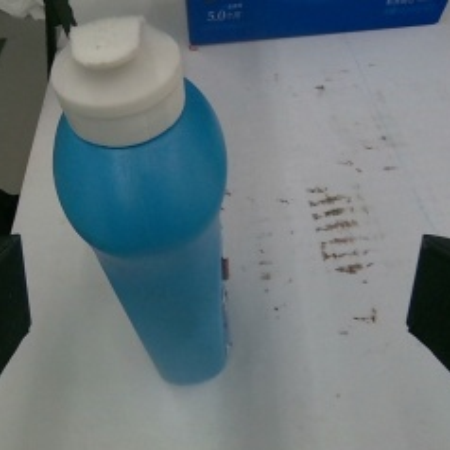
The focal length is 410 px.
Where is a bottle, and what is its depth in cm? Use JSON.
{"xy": [138, 146], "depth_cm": 10.2}
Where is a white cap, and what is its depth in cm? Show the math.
Location: (116, 72)
Edges: (56, 89), (182, 74)
Apparent size = √((182 − 56)² + (89 − 74)²) = 127 px
True size ≈ 2.9 cm
Depth = focal length × true size ÷ apparent size = 410 × 2.9 ÷ 127 = 9.4 cm
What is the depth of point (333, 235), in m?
0.281
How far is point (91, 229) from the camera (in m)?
0.110
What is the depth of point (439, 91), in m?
0.346
